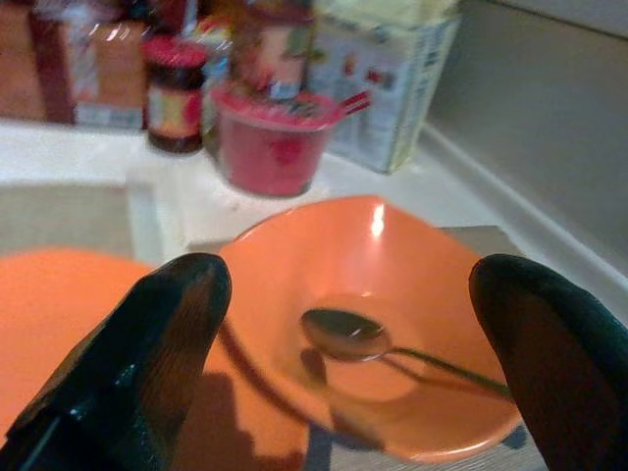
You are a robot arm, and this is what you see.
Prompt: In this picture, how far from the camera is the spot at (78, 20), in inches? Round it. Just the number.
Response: 15

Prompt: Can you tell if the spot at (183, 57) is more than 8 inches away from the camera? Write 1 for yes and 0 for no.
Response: 1

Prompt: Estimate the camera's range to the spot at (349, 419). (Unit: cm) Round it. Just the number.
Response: 18

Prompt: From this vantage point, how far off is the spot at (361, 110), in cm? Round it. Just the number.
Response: 47

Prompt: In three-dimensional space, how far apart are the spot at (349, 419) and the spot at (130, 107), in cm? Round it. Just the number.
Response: 42

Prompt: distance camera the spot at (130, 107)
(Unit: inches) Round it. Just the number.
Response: 18

